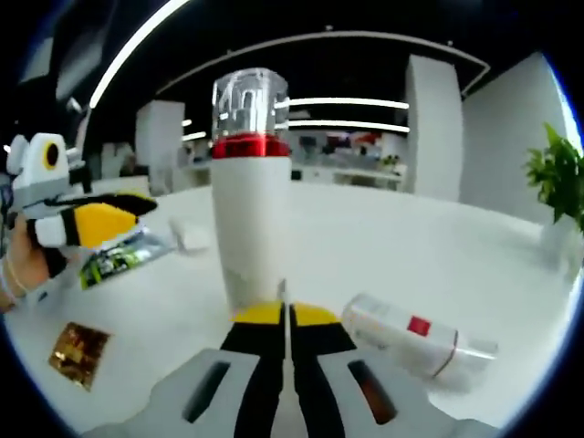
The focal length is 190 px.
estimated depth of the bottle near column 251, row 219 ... 9.4cm.
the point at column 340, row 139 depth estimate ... 470.7cm.
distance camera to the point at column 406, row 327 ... 8.4cm.
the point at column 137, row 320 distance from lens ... 10.7cm.
